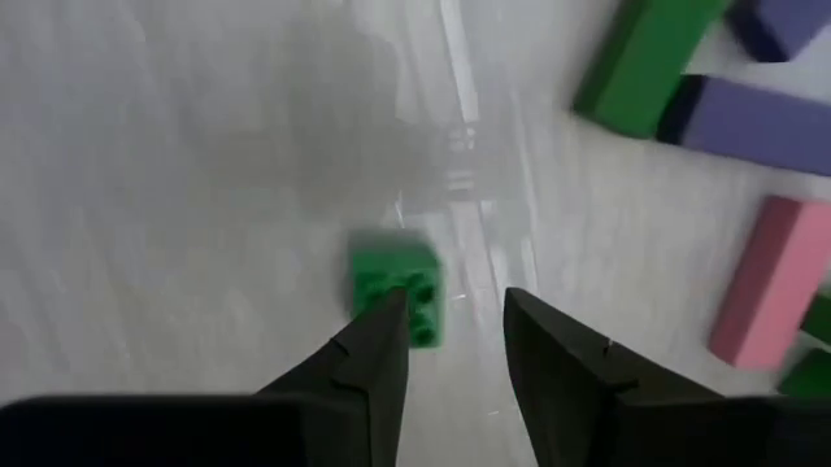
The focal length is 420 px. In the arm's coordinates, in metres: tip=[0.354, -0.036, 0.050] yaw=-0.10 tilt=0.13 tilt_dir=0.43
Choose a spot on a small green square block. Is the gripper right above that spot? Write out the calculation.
Small green square block: at (397, 262)
Spot straight below the gripper: (434, 256)
Error right in the image ≈ -0.012 m
Error up in the image ≈ -0.002 m
Image right, in the arm's axes = (cos(yaw), sin(yaw)) = (cos(-0.10), sin(-0.10)) = (0.995, -0.100)
Image up, in the arm's axes = (-sin(yaw), cos(yaw)) = (0.100, 0.995)
Move = error right × image right + error up × image up = -0.012 × (0.995, -0.100) + (-0.002) × (0.100, 0.995) = (-0.012, -0.001) m
Goal = tip + move = (0.354, -0.036) + (-0.012, -0.001) = (0.342, -0.037) m
Length of the move = √((-0.012)² + (-0.001)²) = 0.012 m
Lined up (within 0.02 m)? 0.012 < 0.02, so yes
